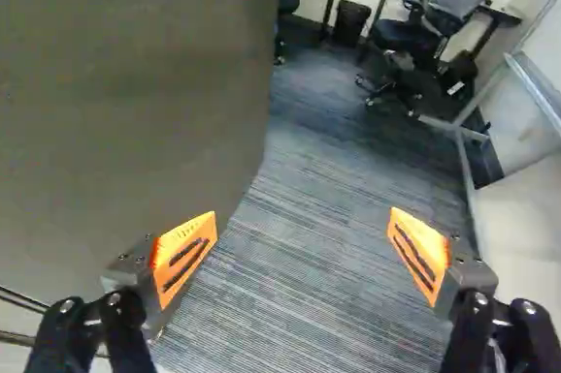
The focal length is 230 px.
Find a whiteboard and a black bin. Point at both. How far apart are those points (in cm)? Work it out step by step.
Whiteboard: pixel (555, 54), depth ≈ 104.6 cm
Black bin: pixel (352, 15), depth ≈ 251.3 cm
Offset across the image ≈ 125.0 cm
Depth offset = 251.3 - 104.6 = 146.7 cm
Total distance = √(offset across the image² + depth offset²) = √(125.0² + 146.7²) = 192.7 cm
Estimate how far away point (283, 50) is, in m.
2.356
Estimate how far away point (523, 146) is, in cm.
141.1
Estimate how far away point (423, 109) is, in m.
2.037
